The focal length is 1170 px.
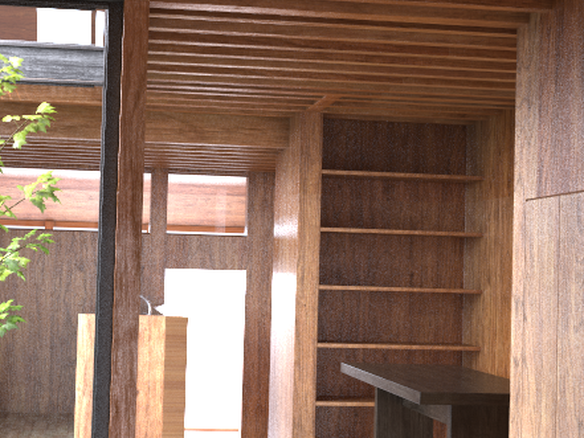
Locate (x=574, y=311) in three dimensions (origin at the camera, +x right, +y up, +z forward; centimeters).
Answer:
(103, -34, 434)

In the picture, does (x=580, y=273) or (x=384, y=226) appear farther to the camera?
(x=384, y=226)

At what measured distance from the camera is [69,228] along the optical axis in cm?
995

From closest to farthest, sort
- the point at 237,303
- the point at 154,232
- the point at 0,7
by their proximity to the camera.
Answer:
1. the point at 0,7
2. the point at 154,232
3. the point at 237,303

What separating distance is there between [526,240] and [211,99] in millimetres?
2965

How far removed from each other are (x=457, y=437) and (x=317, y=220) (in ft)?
8.34

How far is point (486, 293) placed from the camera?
7779 millimetres

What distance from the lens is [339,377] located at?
8.07m

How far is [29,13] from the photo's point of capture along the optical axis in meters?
6.64

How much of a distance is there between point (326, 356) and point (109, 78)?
151 inches

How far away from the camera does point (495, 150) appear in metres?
7.70

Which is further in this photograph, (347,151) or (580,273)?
(347,151)

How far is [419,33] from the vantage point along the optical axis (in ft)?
17.6

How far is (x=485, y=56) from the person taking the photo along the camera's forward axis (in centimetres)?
570

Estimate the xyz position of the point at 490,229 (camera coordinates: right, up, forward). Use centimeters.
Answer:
(130, -7, 775)

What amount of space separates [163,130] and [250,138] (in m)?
0.60

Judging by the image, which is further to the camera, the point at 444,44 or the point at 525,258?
the point at 444,44

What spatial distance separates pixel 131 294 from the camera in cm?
458

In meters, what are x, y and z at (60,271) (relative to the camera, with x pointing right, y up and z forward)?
(-1.96, -0.45, 9.86)

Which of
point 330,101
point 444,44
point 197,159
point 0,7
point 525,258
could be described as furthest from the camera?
point 197,159

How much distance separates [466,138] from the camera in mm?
8297

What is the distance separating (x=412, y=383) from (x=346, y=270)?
2427mm

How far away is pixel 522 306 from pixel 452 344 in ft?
10.4
